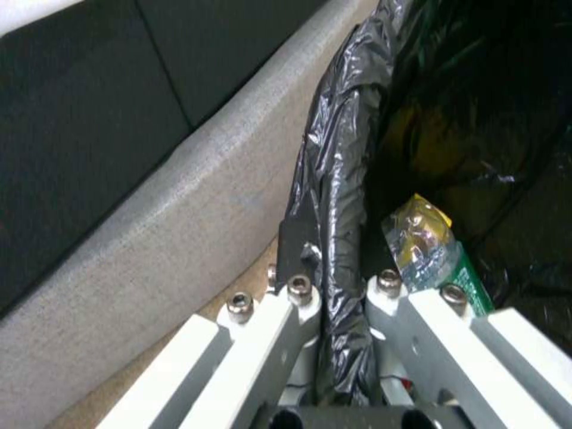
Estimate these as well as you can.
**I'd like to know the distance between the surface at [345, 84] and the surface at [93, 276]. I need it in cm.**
28.1

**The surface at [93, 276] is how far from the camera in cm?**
28.1

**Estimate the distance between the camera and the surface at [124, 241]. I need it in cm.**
28.2

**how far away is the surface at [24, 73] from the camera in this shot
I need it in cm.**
19.2

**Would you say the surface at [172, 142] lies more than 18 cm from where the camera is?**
Yes

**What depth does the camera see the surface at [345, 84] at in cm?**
11.9

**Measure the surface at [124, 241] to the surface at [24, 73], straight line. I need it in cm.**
12.9

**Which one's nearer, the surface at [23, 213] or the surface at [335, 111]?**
surface at [335, 111]

